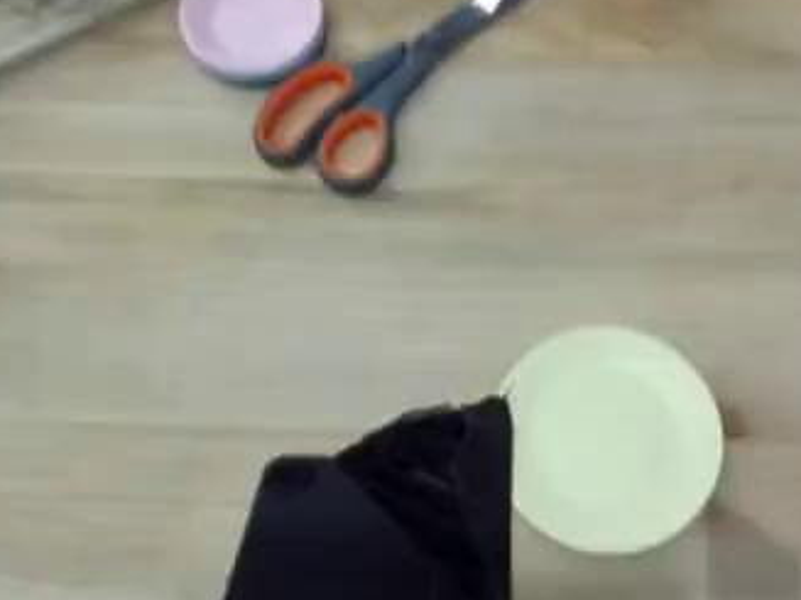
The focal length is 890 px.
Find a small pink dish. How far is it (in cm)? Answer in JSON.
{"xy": [251, 13], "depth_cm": 50.8}
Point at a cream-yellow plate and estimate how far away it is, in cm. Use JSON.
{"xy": [620, 444], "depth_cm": 44.6}
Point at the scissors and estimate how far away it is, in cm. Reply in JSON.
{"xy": [331, 111], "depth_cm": 49.0}
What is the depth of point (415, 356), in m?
0.458
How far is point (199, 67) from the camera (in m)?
0.509
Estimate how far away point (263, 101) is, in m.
0.503
